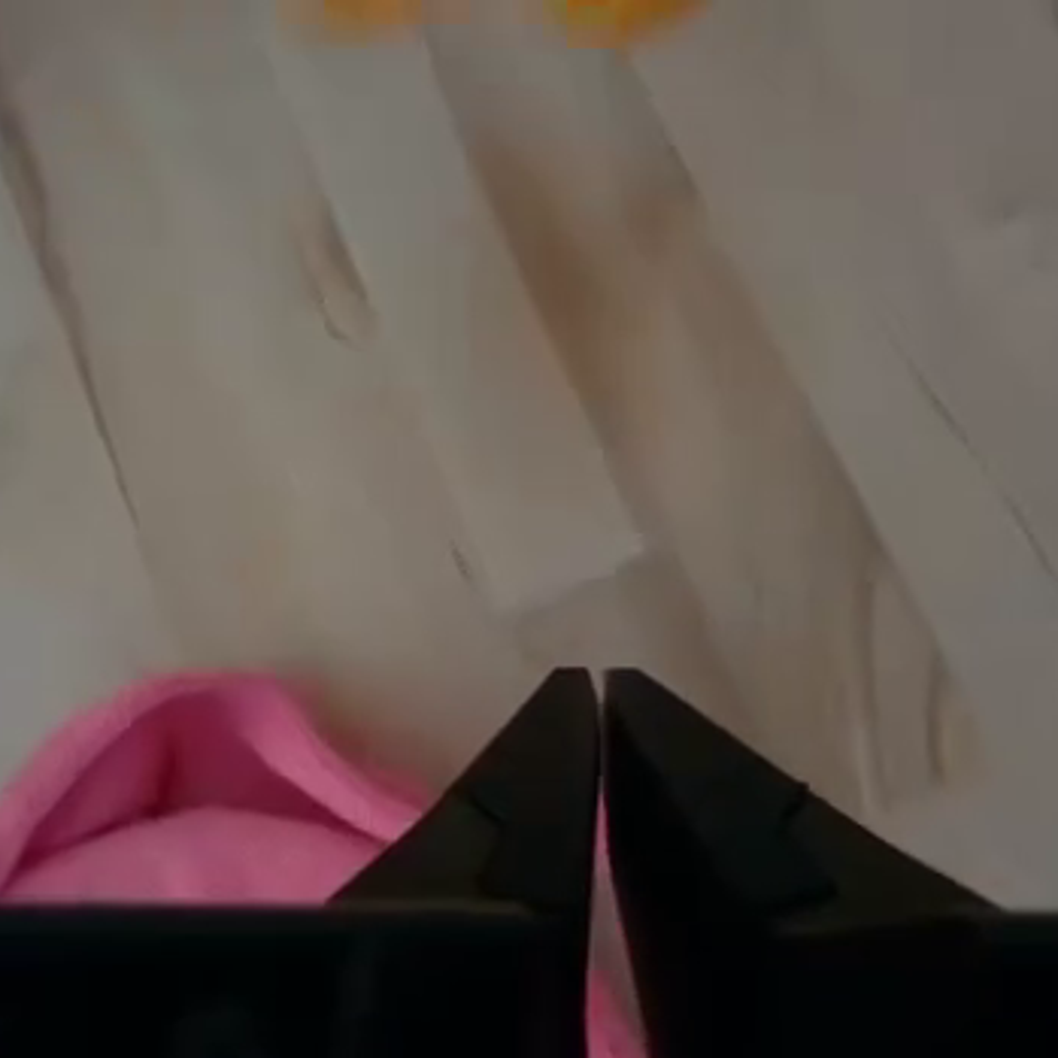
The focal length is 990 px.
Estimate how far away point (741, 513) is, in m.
0.243
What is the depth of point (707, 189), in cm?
25.5
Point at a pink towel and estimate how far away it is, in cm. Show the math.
Pixel: (186, 801)
Opposite edges: (7, 789), (389, 789)
Apparent size = 389 - 7 = 382 px
True size ≈ 9.3 cm
Distance from the camera = focal length · true size / apparent size = 990 · 9.3 / 382 = 24.1 cm
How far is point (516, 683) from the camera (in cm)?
25.2
